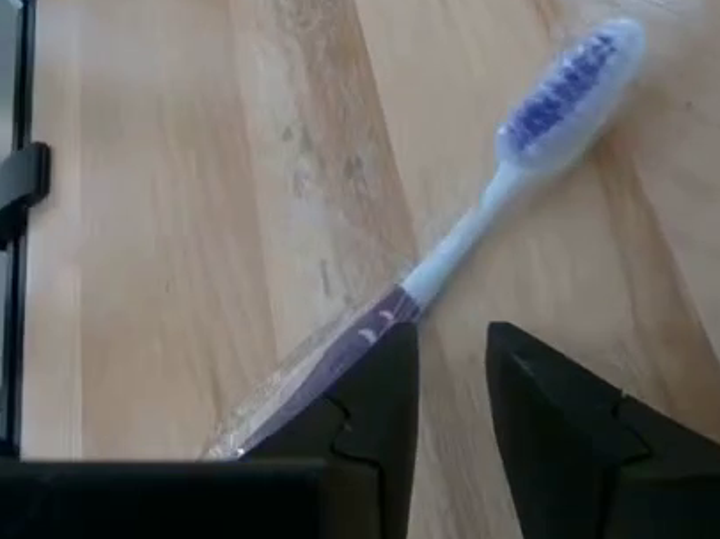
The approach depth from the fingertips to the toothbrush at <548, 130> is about 1.3 cm.
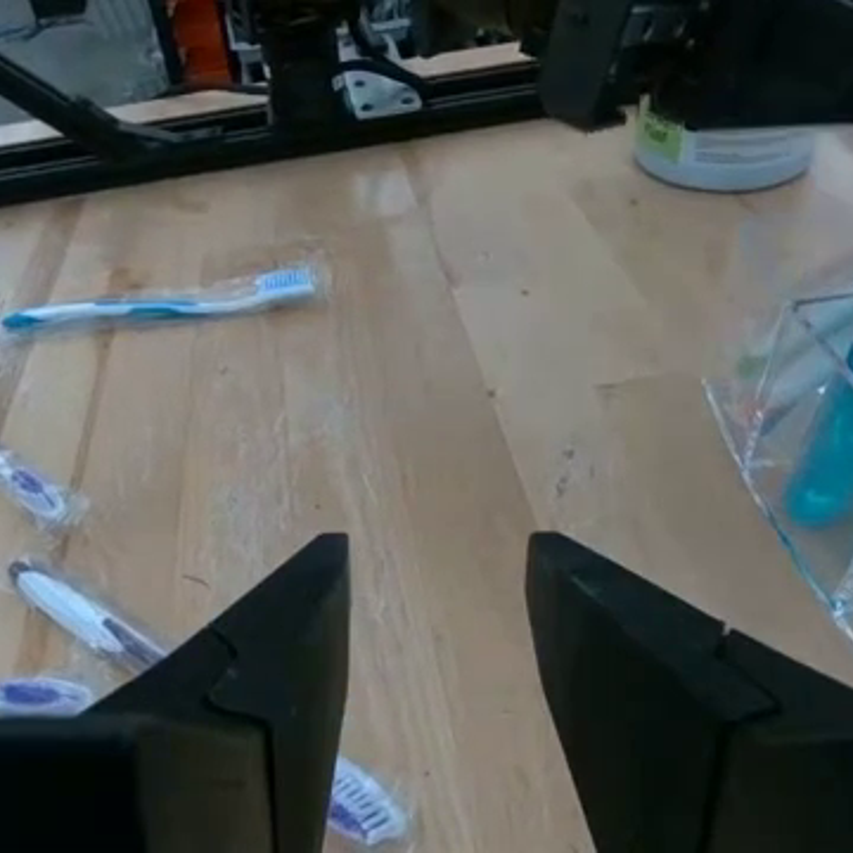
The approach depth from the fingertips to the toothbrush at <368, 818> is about 6.3 cm.
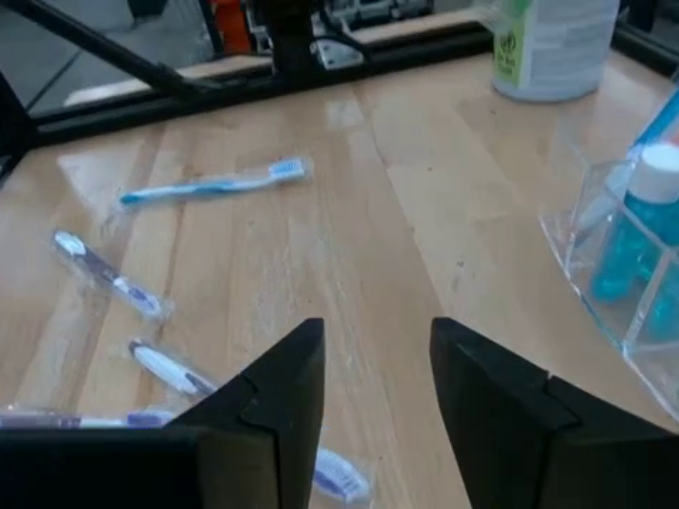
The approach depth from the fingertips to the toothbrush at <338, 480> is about 6.5 cm.
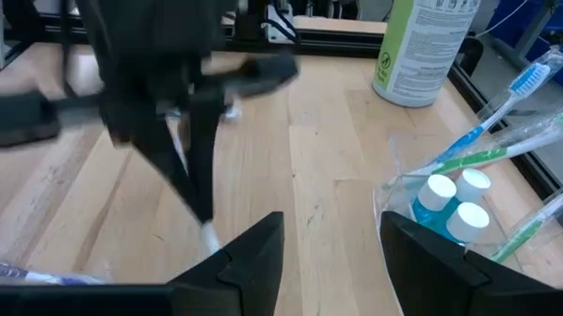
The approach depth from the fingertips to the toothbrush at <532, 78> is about 15.6 cm.
